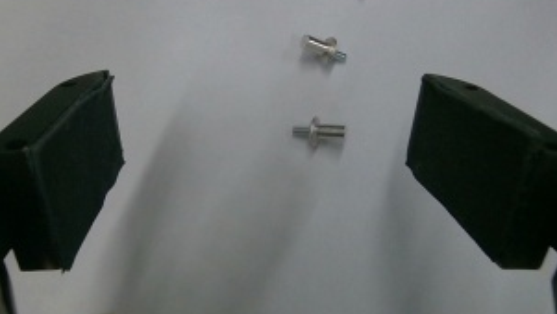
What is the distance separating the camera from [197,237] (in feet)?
0.39

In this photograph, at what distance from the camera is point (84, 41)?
12.6 cm

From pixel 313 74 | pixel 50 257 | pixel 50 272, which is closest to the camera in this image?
pixel 50 257

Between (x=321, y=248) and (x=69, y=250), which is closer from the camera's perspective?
(x=69, y=250)

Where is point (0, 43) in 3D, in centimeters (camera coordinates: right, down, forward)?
(-9.2, -3.8, 12.2)

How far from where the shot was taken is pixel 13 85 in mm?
120

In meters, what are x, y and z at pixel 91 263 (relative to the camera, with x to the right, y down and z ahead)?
(-0.054, 0.031, 0.113)

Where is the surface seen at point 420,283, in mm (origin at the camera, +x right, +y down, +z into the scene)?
(42, 38, 126)

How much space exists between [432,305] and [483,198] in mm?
51

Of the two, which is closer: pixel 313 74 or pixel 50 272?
pixel 50 272

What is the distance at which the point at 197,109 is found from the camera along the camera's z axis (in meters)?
0.13

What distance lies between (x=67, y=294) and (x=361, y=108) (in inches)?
4.17

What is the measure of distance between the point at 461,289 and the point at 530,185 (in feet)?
0.20

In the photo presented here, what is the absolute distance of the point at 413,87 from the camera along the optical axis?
0.14 m

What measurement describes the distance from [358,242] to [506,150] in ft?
0.18

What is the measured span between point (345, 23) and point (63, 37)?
0.10 metres

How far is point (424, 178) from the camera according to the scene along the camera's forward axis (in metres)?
0.11

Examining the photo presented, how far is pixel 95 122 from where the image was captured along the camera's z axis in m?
0.08

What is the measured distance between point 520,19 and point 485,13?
13 millimetres

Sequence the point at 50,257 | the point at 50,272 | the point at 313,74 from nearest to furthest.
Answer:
the point at 50,257 → the point at 50,272 → the point at 313,74

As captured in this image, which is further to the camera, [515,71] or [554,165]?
[515,71]

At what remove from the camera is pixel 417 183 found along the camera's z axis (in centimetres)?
13.2

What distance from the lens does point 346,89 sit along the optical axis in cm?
13.4
